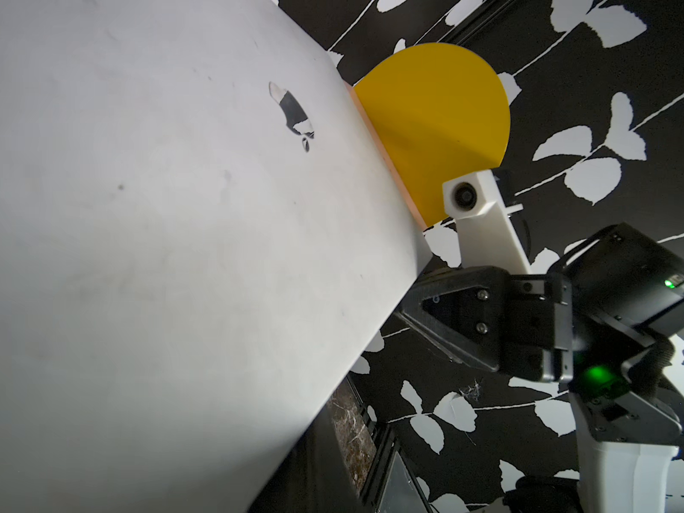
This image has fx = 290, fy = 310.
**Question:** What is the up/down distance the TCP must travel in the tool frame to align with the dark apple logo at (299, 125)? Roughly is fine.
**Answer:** 0.07 m up relative to the gripper axis.

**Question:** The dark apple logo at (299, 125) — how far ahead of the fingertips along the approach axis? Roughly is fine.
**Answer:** Roughly 0.09 m.

